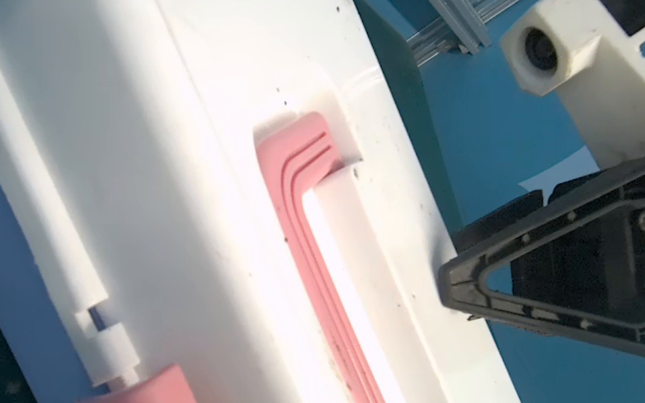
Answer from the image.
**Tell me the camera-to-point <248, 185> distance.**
It's roughly 0.100 m from the lens.

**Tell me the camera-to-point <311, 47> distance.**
It's roughly 0.154 m from the lens.

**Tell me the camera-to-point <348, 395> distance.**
It's roughly 0.105 m from the lens.

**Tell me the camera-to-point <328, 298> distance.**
It's roughly 0.119 m from the lens.

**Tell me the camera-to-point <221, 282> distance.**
It's roughly 0.091 m from the lens.

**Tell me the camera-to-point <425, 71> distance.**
It's roughly 0.792 m from the lens.

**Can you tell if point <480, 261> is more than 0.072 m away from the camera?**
Yes

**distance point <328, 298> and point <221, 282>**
That's roughly 0.037 m.

